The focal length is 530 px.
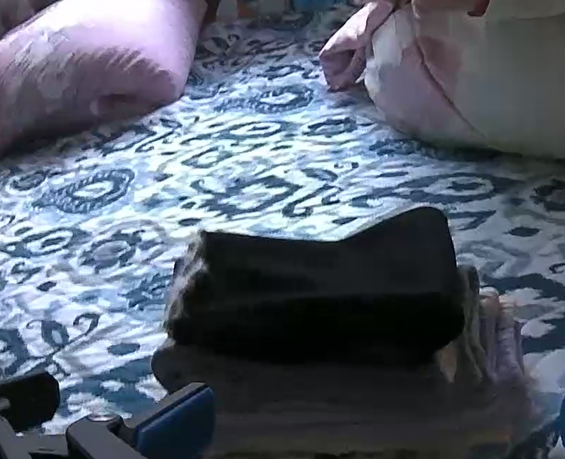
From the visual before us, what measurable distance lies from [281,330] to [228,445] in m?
0.11

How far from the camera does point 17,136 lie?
1.12 meters

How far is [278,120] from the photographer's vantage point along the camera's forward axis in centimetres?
98.4

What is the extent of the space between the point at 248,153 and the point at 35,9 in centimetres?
117.7

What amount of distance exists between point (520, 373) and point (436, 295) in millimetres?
98

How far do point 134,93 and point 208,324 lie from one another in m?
0.88

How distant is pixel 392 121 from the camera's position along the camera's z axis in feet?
2.76

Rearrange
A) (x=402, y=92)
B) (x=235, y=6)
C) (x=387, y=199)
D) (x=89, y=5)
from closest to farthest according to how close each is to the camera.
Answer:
(x=387, y=199) → (x=402, y=92) → (x=89, y=5) → (x=235, y=6)

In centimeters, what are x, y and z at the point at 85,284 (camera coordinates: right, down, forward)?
(-25.9, 6.6, 64.9)

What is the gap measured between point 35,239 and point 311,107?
56.8 centimetres

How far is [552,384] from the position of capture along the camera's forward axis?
0.39 meters

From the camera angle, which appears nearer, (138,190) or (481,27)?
(481,27)

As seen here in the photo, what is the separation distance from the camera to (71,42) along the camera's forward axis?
108.2 cm

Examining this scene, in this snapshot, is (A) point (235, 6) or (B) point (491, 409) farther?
(A) point (235, 6)

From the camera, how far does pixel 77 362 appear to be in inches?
20.73

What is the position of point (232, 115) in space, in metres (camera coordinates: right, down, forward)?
(-0.106, -0.228, 1.044)

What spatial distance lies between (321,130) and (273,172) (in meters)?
0.15

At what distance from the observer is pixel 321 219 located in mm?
666

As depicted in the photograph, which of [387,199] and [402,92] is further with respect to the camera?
[402,92]

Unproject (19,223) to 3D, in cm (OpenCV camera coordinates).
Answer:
(-47.3, -1.9, 85.4)

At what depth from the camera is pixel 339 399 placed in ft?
1.15

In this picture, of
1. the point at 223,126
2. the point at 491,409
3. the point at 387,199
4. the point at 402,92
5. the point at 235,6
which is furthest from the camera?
the point at 235,6

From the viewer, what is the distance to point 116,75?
107.8 cm
